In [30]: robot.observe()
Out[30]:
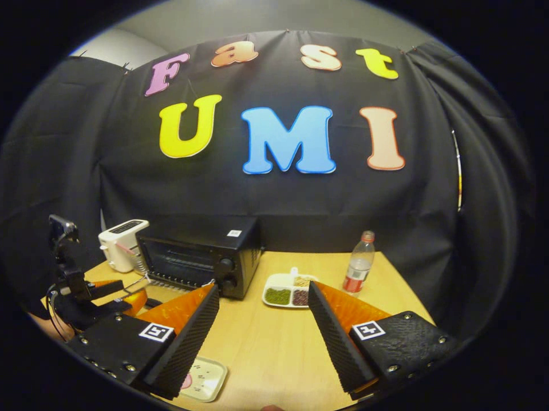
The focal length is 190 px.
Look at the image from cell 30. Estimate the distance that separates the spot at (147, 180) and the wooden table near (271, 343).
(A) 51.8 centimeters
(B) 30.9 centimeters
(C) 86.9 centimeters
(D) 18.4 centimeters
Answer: C
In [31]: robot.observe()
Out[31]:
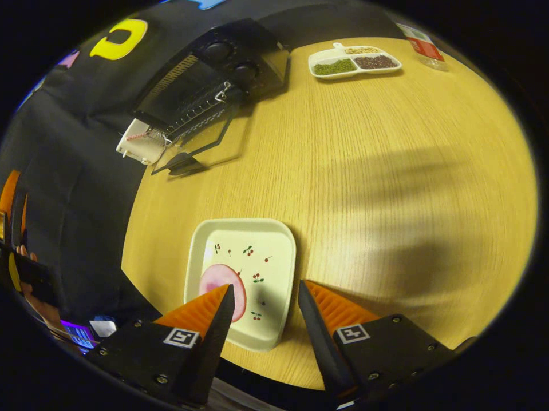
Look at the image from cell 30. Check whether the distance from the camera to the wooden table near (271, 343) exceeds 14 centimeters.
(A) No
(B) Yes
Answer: B
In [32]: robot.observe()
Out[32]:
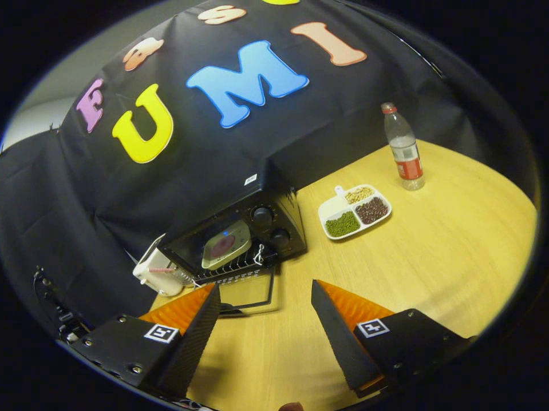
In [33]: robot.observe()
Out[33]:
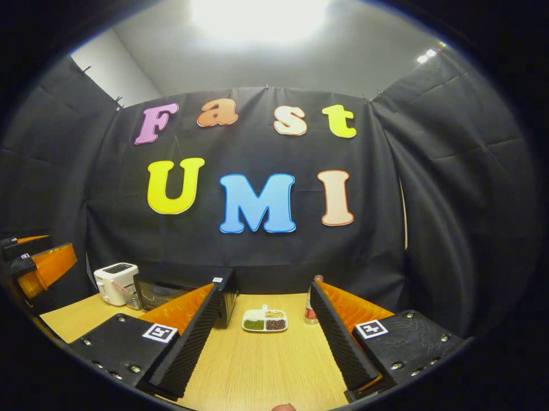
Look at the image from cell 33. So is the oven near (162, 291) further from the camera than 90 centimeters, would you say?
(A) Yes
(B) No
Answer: B
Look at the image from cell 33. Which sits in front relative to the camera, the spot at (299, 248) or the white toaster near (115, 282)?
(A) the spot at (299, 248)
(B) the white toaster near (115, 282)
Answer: B
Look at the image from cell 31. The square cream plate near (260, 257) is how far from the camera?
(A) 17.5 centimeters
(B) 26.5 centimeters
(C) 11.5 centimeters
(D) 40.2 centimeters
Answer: A
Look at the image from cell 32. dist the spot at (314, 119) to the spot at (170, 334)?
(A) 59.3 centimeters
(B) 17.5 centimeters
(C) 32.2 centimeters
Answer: A
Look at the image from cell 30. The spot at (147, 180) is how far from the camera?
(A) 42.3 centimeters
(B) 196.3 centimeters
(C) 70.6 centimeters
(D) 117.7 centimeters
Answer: C
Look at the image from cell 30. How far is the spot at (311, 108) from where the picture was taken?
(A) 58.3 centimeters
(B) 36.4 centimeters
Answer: A
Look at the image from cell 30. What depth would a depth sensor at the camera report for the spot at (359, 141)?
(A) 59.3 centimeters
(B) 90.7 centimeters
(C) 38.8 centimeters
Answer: A
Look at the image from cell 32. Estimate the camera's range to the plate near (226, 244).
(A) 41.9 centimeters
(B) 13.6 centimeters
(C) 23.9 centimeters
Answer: A
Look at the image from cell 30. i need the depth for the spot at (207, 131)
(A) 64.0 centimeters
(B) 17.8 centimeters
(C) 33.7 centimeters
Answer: A
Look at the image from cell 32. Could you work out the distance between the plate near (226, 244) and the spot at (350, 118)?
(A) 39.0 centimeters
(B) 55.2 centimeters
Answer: B
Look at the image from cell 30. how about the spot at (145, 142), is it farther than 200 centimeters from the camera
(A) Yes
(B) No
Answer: B
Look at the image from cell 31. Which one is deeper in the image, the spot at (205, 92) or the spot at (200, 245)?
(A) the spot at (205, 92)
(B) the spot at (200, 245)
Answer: A
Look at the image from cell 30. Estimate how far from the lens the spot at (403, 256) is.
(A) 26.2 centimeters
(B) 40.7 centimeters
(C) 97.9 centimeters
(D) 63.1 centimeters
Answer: D
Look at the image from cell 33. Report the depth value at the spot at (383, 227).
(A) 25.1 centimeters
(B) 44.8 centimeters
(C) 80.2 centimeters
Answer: C
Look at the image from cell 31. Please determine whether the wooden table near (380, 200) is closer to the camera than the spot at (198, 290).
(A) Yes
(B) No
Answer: A
